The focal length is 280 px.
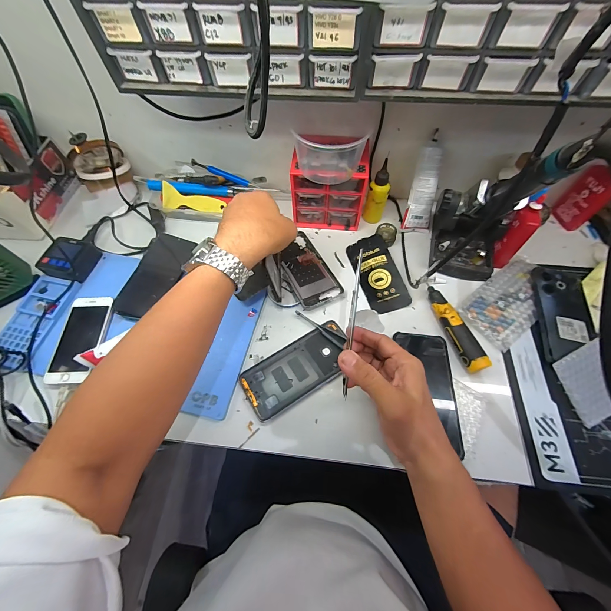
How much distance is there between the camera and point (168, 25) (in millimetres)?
281

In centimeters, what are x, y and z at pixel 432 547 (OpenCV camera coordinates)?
(13.3, 25.2, 28.9)

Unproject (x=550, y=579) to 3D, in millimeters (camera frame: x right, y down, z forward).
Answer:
(753, 841, 848)

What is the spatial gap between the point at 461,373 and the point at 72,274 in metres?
0.63

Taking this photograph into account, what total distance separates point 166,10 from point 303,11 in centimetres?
13.5

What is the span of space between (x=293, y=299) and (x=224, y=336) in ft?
0.42

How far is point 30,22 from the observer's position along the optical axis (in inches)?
14.73

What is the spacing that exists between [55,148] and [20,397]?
46.8 cm

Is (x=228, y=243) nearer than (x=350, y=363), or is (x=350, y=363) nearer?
(x=350, y=363)

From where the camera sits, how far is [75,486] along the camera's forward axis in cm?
20.1

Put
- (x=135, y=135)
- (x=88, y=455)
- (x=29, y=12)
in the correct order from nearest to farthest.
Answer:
(x=88, y=455)
(x=29, y=12)
(x=135, y=135)

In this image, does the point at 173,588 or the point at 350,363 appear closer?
the point at 350,363

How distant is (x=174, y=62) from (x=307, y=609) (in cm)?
56.7

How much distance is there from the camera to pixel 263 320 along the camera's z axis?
443 millimetres

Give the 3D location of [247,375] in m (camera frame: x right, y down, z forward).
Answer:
(-0.084, 0.101, 0.399)

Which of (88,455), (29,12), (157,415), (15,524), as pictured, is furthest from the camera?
(29,12)

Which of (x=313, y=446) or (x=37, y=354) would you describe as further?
(x=37, y=354)

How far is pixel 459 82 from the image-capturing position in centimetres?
29.8

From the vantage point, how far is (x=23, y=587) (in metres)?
0.15

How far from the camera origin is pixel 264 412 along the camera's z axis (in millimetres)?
374

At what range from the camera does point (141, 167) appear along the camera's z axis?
1.812 ft

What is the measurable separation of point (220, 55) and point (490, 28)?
0.27 meters

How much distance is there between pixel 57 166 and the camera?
54.3cm
